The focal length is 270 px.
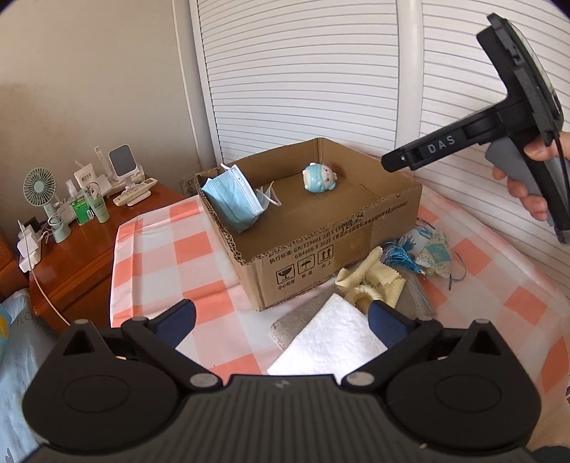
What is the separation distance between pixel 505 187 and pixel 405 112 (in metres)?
0.254

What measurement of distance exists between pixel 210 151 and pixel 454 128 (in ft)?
3.391

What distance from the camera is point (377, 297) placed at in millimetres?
247

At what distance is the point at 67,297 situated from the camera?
42.7 centimetres

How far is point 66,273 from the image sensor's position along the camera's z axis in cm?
43.8

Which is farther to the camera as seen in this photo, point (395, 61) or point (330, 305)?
point (395, 61)

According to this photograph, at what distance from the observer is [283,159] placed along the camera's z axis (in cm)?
47.5

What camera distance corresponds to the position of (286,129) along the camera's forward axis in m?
0.742

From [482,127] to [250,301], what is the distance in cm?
26.9

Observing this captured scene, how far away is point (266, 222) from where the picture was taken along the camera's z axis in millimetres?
381

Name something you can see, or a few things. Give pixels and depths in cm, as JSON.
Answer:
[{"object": "open cardboard box", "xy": [314, 249], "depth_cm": 26.3}, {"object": "wooden nightstand", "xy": [89, 242], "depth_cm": 51.6}, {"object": "cream cloth", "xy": [374, 281], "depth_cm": 27.7}, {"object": "blue tassel sachet", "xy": [420, 253], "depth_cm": 29.3}, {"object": "small blue-and-white soft toy", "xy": [319, 177], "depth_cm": 41.1}, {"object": "blue face mask", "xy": [233, 199], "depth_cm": 34.9}]

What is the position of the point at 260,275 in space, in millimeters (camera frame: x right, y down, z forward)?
(-19, 33, 244)

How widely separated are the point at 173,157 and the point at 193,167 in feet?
0.363

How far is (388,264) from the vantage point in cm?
29.7

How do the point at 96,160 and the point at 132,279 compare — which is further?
the point at 96,160

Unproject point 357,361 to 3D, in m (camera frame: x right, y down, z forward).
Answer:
(0.065, 0.104, 0.203)

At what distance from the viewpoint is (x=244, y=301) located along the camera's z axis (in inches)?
11.58

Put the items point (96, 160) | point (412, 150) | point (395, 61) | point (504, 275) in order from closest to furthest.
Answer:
point (412, 150)
point (504, 275)
point (395, 61)
point (96, 160)
